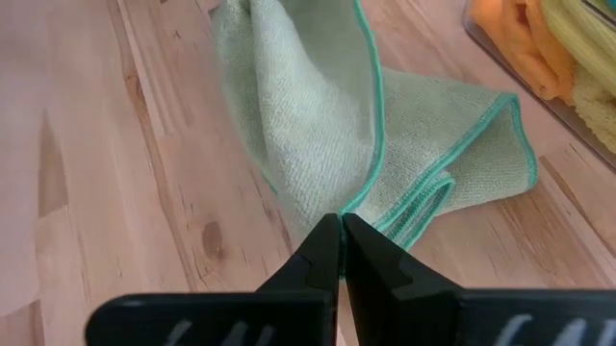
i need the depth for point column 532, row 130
approx. 8.8 inches

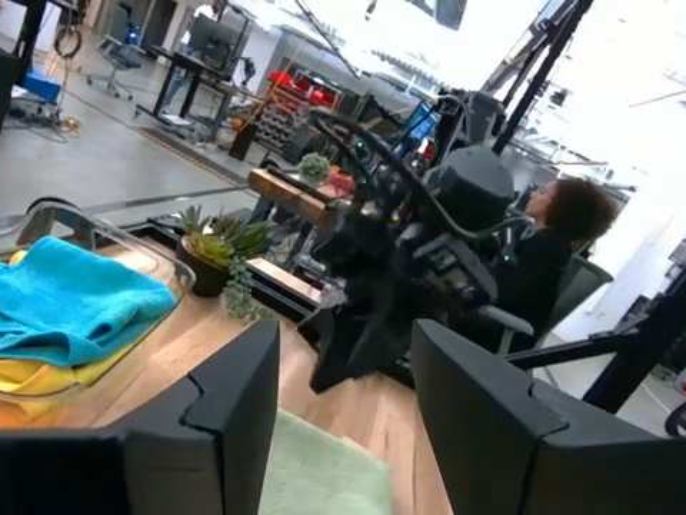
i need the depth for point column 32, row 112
approx. 149.5 inches

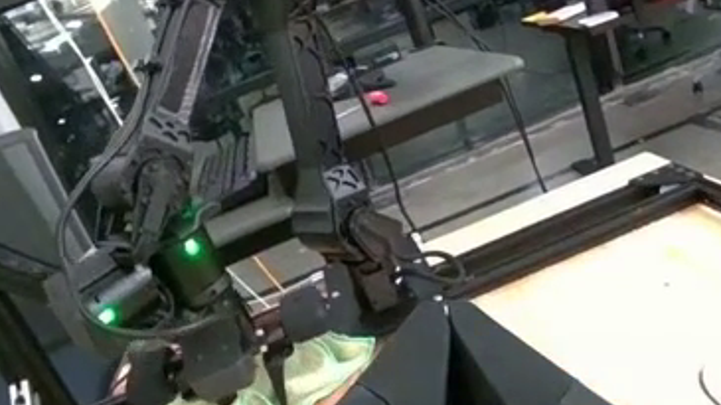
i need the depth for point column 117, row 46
approx. 143.0 inches

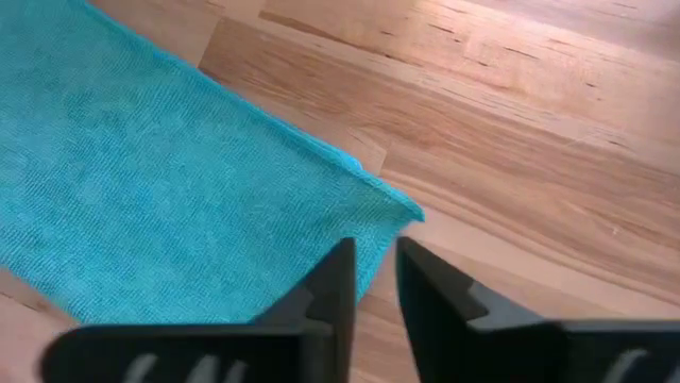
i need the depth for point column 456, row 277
approx. 3.0 inches

